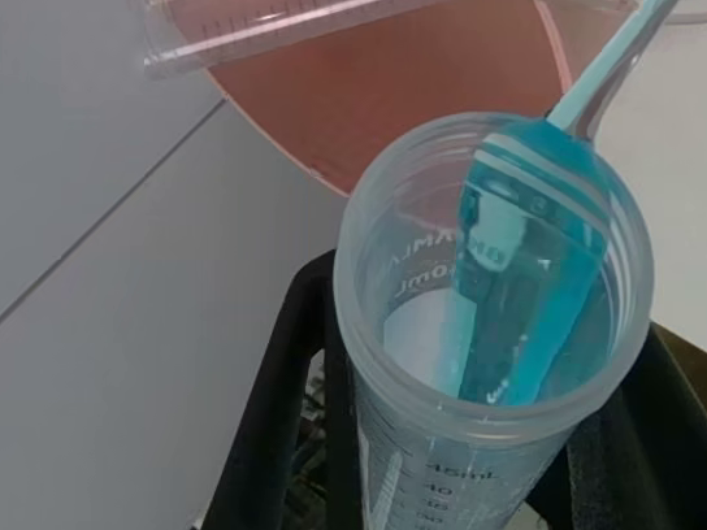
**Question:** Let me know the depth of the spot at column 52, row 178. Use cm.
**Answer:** 37.7 centimetres

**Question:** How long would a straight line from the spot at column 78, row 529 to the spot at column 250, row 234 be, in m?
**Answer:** 0.230 metres

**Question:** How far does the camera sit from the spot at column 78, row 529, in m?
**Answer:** 0.561 metres

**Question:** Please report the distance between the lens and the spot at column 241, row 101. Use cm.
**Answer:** 28.9 centimetres

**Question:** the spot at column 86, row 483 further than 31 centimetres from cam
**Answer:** yes

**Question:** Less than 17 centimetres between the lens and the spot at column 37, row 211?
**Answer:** no

